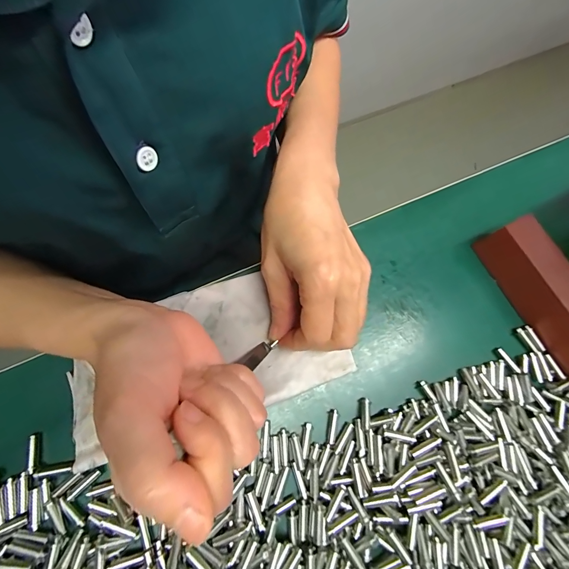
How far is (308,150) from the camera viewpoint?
20.8 cm

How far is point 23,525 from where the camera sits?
17.8 centimetres

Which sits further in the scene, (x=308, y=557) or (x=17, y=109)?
(x=308, y=557)

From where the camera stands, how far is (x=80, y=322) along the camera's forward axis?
0.511ft

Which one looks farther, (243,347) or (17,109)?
(243,347)

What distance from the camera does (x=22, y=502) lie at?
17.9cm

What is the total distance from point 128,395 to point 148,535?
125 millimetres

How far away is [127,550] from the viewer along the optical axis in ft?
0.586

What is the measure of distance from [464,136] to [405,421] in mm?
1697

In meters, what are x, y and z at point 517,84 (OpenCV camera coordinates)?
(1.004, -0.861, 1.357)

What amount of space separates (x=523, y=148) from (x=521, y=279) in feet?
4.760

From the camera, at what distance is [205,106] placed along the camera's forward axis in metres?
0.146

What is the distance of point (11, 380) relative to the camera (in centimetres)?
21.6

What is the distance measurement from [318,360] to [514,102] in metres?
1.715

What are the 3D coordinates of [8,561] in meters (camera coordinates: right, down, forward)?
(-0.150, 0.150, 0.169)

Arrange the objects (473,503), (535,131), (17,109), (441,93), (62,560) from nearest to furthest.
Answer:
1. (17,109)
2. (62,560)
3. (473,503)
4. (535,131)
5. (441,93)

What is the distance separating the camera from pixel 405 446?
0.201m

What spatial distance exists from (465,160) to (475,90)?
0.341 meters

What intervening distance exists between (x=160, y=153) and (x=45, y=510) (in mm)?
209

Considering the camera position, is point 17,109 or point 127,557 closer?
point 17,109

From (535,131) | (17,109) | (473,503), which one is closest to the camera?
(17,109)

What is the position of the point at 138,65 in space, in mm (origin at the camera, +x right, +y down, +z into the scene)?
(-57, -86, 122)

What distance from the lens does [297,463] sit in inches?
7.76
